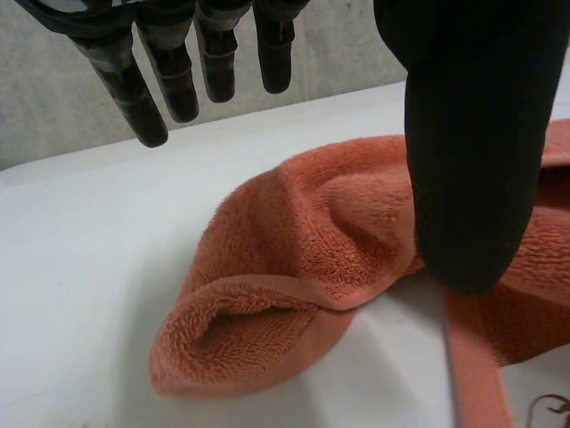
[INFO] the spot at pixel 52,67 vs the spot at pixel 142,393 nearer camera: the spot at pixel 142,393
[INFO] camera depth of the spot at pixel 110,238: 294 millimetres
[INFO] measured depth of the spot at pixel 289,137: 477 millimetres
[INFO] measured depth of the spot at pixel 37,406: 158 millimetres
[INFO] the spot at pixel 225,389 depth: 145 millimetres
